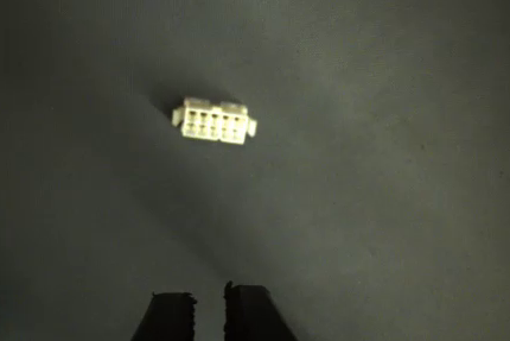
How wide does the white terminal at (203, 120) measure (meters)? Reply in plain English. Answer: For the white terminal at (203, 120), the width is 0.013 meters.
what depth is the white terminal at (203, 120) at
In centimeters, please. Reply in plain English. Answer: The camera sees the white terminal at (203, 120) at a depth of 25.9 centimeters.
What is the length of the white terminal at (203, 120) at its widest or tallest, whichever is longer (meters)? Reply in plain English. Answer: Tip to tip, the white terminal at (203, 120) measures about 0.031 meters.
